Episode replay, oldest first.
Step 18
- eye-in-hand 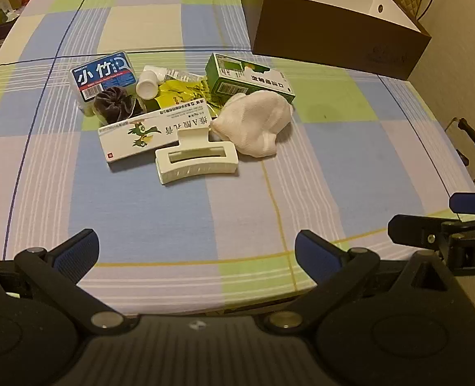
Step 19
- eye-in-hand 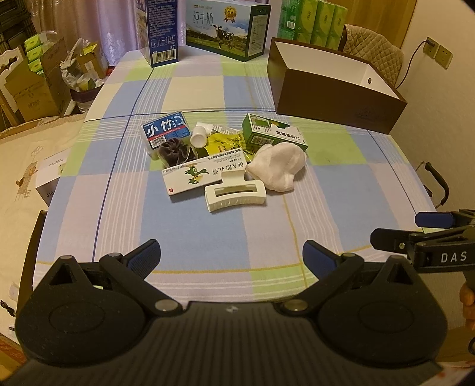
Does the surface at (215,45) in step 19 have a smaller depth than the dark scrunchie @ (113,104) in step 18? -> No.
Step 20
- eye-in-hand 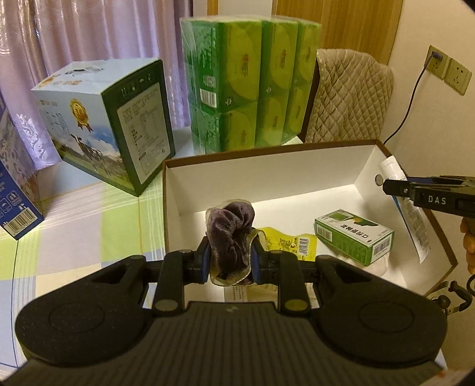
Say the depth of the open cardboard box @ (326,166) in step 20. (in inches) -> 13.1
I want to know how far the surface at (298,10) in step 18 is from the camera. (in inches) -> 16.0
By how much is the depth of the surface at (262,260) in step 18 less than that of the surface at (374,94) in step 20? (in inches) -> 10.1
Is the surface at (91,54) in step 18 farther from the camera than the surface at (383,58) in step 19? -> No.
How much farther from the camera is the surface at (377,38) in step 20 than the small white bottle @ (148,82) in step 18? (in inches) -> 4.9
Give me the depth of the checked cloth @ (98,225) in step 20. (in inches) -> 12.8
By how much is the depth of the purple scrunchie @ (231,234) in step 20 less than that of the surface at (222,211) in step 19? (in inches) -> 7.2
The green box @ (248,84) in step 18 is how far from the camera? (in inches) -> 14.5
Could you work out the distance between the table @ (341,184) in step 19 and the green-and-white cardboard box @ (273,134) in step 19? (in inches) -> 6.3
